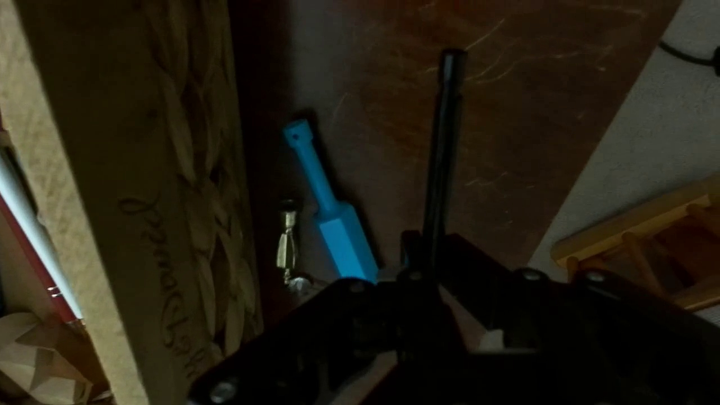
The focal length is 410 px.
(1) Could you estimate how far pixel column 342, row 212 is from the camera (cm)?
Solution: 22.9
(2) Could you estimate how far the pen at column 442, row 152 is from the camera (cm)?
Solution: 13.9
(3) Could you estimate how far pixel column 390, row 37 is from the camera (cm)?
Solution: 19.2
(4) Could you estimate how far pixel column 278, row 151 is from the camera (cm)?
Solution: 22.5
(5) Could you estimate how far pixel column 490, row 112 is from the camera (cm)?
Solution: 20.5
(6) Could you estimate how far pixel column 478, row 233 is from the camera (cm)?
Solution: 24.3
